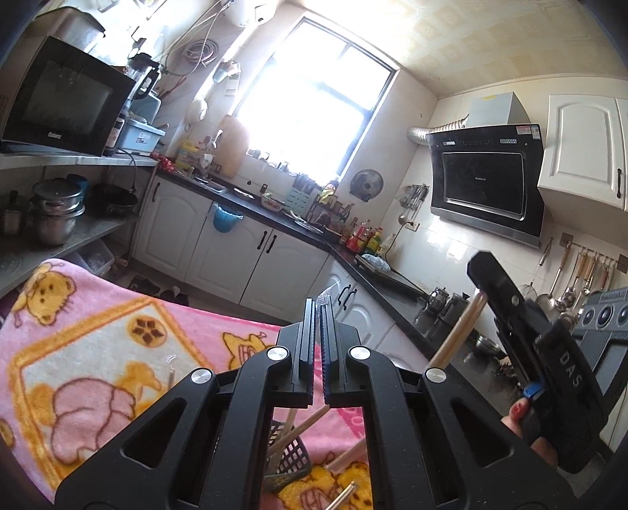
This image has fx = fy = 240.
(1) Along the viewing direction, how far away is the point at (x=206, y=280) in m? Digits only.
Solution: 1.48
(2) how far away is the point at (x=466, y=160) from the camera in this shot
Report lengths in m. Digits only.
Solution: 1.15
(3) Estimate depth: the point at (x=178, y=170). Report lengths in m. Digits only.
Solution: 1.28
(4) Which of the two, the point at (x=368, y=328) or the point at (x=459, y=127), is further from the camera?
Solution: point at (x=459, y=127)
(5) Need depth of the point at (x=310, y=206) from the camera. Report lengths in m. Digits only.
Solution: 2.03
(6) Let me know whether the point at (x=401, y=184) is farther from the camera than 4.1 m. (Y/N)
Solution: N
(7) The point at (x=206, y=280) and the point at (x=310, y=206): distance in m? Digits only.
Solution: 1.04
